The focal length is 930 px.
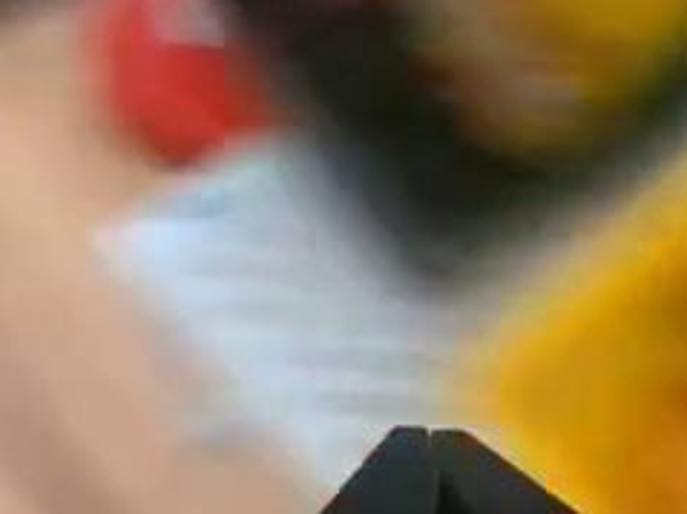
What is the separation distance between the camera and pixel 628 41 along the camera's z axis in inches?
7.56

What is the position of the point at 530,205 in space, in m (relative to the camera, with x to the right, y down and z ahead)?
(0.049, -0.013, 0.243)

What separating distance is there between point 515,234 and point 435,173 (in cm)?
2.7

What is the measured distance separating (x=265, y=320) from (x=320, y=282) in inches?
0.66

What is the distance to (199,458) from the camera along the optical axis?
34.8 centimetres

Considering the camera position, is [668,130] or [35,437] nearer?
[668,130]

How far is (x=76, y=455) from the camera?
1.139 feet

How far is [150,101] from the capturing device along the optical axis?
15.99 inches

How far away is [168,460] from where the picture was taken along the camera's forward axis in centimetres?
34.7

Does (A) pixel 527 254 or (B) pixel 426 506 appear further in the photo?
(A) pixel 527 254

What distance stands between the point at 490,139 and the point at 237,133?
0.167 m

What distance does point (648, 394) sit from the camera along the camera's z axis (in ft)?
0.695

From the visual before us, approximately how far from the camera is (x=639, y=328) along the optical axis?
20.8 centimetres

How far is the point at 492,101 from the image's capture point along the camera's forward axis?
243 millimetres

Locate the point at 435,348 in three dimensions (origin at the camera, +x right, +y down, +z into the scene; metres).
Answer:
(0.022, 0.022, 0.221)

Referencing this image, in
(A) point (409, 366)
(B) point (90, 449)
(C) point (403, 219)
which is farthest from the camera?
(B) point (90, 449)

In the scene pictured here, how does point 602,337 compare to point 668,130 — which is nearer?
point 602,337

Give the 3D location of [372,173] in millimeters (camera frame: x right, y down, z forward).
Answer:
(8, -22, 248)

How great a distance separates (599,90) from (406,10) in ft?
0.244

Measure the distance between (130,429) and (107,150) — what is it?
13.6 cm

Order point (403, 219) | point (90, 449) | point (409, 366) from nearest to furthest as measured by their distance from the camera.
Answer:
point (409, 366), point (403, 219), point (90, 449)

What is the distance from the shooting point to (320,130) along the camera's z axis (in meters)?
0.255

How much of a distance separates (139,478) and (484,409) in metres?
0.211
